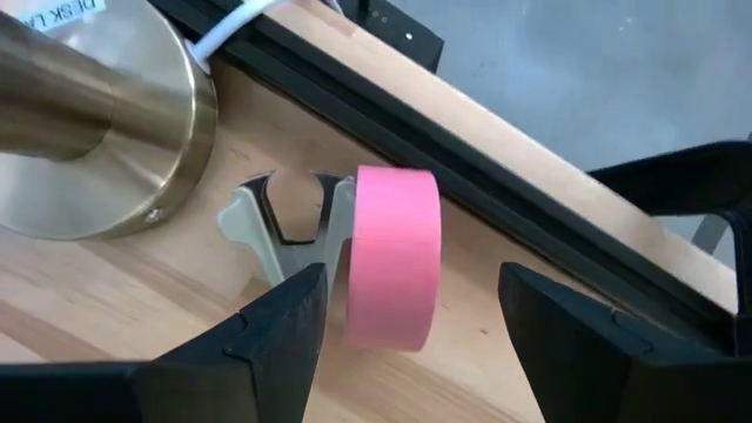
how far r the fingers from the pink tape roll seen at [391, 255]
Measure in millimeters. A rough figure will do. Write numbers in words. Eleven millimetres
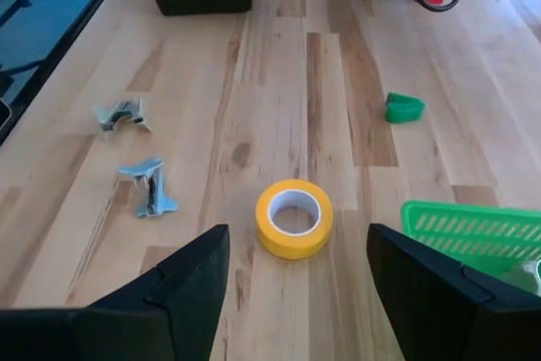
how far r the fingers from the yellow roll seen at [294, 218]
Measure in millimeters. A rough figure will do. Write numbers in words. One hundred seventy-five millimetres
